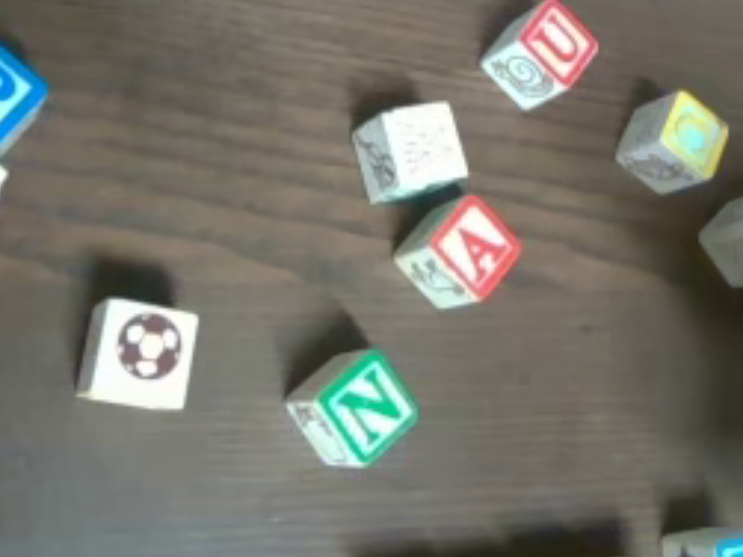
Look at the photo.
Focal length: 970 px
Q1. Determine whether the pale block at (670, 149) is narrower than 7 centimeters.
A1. Yes

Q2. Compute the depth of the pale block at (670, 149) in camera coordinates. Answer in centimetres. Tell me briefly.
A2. I'd estimate 40.5 centimeters.

